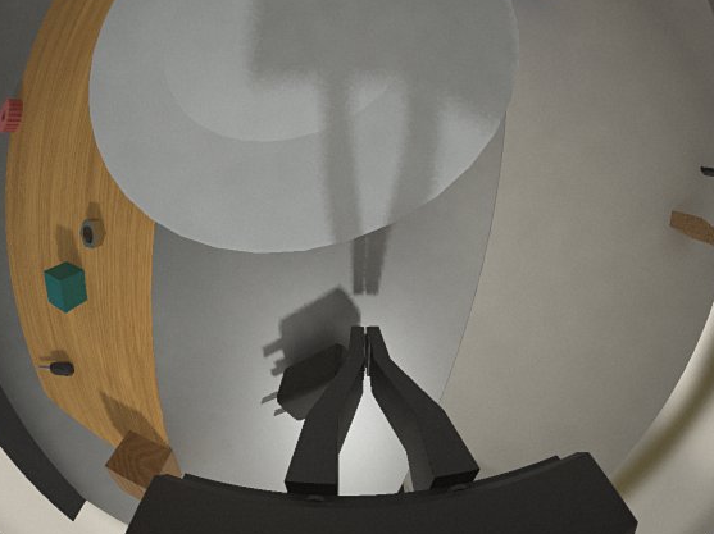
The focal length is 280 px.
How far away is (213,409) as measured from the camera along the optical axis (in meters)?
0.19

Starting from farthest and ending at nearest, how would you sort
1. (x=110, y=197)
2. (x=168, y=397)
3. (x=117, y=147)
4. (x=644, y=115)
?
(x=644, y=115) > (x=168, y=397) > (x=110, y=197) > (x=117, y=147)

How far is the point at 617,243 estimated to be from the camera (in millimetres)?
1057

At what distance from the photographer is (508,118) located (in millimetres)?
883

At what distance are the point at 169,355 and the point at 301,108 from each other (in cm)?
19.3

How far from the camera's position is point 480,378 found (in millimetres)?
1250

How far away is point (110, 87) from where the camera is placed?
10.0cm

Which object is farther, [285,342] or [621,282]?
[621,282]

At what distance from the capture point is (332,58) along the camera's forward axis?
117 mm

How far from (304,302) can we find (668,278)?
2500 mm

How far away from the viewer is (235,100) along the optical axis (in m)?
0.12

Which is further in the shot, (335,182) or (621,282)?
(621,282)

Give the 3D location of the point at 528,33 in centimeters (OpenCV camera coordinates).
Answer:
(74.1, -98.3, 75.3)

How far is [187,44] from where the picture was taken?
0.351 feet

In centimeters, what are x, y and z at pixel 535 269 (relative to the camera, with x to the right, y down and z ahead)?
(78.4, 1.9, 107.9)

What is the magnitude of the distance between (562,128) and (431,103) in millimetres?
1249

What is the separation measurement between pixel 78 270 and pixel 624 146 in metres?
1.88
